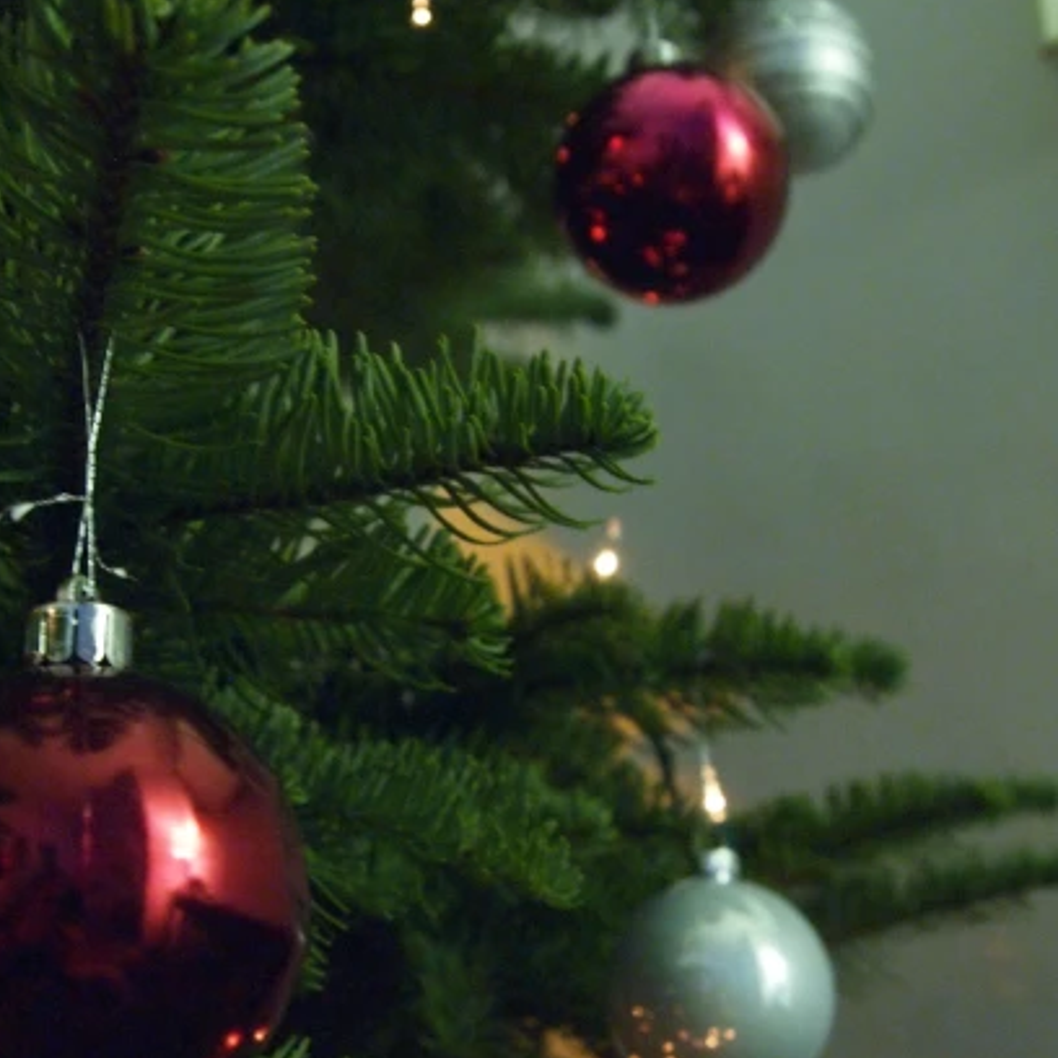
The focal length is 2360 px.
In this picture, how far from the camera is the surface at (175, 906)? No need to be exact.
About 34 cm
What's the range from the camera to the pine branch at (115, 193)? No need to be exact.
About 33 cm
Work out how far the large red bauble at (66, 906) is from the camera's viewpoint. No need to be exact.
About 33 cm
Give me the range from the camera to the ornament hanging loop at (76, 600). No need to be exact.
About 36 cm
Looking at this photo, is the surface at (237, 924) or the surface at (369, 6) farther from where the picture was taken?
The surface at (369, 6)
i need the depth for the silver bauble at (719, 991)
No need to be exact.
About 55 cm
